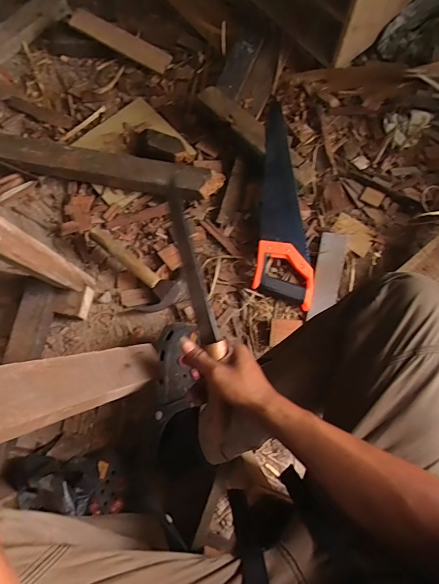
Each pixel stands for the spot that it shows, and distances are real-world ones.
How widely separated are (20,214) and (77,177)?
158 millimetres

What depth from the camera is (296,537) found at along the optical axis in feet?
1.299

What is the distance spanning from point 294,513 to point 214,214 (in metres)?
0.576

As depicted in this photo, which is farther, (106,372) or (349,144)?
(349,144)

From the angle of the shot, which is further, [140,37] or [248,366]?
[140,37]

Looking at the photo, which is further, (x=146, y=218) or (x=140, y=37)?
(x=140, y=37)

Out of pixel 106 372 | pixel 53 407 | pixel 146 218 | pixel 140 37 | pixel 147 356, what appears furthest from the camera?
pixel 140 37

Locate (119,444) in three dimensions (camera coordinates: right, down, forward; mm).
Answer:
(-181, 277, 675)

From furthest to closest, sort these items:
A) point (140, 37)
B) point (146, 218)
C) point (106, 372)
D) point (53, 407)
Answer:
point (140, 37) → point (146, 218) → point (106, 372) → point (53, 407)

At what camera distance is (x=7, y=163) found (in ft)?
2.618

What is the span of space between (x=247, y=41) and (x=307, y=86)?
0.557ft

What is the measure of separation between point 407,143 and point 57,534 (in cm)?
94.1

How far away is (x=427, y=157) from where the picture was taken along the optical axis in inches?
31.92

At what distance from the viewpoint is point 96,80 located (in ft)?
2.969

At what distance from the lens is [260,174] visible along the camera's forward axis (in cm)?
79.5

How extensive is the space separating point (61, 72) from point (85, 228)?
43.5cm

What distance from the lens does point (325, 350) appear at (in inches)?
20.60

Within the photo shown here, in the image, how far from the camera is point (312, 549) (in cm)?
38.4

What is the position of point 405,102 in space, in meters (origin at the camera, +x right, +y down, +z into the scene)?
(0.427, -0.438, 0.855)

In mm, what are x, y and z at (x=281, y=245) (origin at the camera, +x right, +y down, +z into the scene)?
(127, -94, 755)

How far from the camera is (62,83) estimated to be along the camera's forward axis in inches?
35.57

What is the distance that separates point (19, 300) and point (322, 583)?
660mm

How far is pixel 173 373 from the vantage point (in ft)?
2.106
